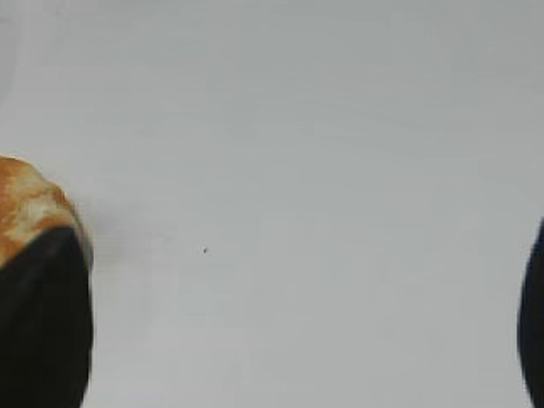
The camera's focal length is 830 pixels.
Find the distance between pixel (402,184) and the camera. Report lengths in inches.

About 15.4 in.

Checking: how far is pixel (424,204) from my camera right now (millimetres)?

I'd estimate 384 mm.

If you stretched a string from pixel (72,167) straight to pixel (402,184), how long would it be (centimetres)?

Around 16.2 cm.

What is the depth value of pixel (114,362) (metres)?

0.367 m.

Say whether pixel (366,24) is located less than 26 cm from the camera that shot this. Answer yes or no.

No

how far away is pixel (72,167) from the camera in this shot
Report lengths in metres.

Looks like 0.418 m.

